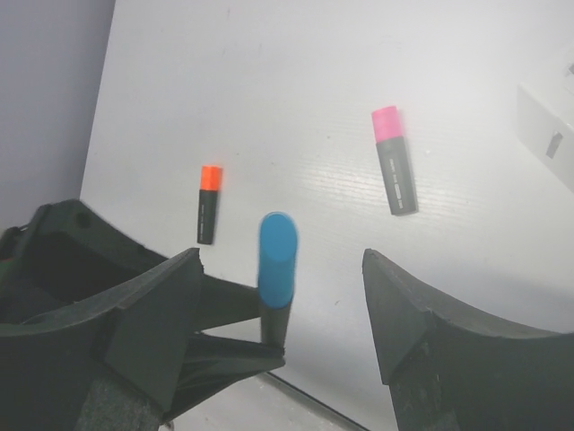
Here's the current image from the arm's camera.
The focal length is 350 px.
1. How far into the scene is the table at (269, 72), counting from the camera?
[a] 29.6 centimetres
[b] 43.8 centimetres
b
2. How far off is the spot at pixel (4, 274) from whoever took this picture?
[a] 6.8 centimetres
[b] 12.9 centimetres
b
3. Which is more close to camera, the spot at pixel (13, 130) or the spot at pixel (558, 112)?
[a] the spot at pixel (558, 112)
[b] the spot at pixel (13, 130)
a
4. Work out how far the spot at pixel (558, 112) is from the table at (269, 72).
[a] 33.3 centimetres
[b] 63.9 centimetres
a
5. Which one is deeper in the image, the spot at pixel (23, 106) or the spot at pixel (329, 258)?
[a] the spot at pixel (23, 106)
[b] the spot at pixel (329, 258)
a
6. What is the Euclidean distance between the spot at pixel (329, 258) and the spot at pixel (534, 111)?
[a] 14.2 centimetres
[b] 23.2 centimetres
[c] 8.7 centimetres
b
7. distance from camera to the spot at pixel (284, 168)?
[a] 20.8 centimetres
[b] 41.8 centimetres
b
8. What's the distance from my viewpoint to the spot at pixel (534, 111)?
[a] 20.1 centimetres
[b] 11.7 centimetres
a
